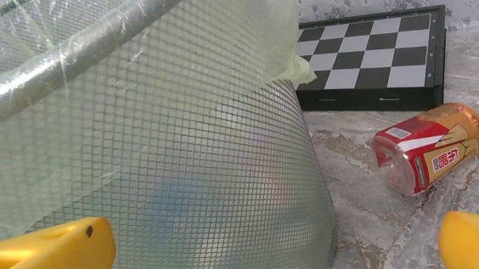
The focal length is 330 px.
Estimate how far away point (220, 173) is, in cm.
16.4
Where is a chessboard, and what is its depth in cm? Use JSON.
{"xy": [380, 62], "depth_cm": 43.4}
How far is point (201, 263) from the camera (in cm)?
18.2
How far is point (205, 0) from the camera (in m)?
0.12
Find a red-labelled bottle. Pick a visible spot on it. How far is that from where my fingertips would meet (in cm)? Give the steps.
Where the fingertips would meet: pixel (276, 231), depth ≈ 9.3 cm
Red-labelled bottle: pixel (419, 149), depth ≈ 28.8 cm
Ahead = object depth − fingertip depth = 28.8 − 9.3 = 19.5 cm
Right of the fingertips ≈ 12.7 cm
Down from the fingertips ≈ 0.3 cm
Straight-line distance = √(ahead² + right² + down²) = √(19.5² + 12.7² + 0.3²) = 23.3 cm
